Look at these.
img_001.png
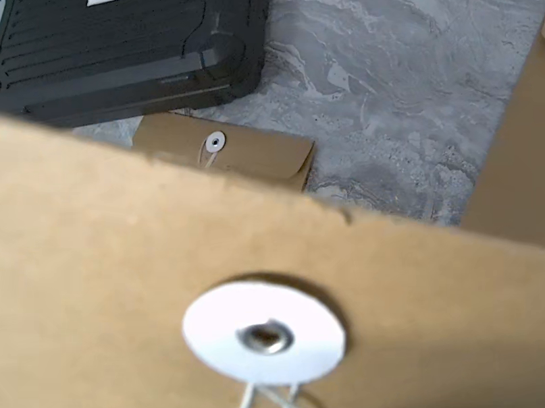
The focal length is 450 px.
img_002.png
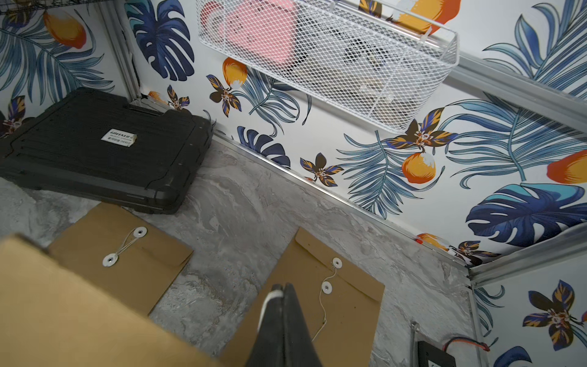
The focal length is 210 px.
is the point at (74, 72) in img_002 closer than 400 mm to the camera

No.

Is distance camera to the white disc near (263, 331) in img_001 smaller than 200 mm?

Yes.

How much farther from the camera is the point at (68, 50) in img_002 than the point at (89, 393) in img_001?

429 mm.

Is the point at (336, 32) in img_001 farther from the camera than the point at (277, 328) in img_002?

Yes.

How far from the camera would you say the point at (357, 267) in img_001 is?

Around 59 mm.

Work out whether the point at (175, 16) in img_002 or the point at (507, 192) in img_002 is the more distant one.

The point at (175, 16) in img_002.

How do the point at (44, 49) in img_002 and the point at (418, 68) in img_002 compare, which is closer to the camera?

The point at (418, 68) in img_002.

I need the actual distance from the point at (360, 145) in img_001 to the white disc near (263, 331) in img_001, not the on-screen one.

Around 387 mm.

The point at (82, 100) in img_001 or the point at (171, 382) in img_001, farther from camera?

The point at (82, 100) in img_001.

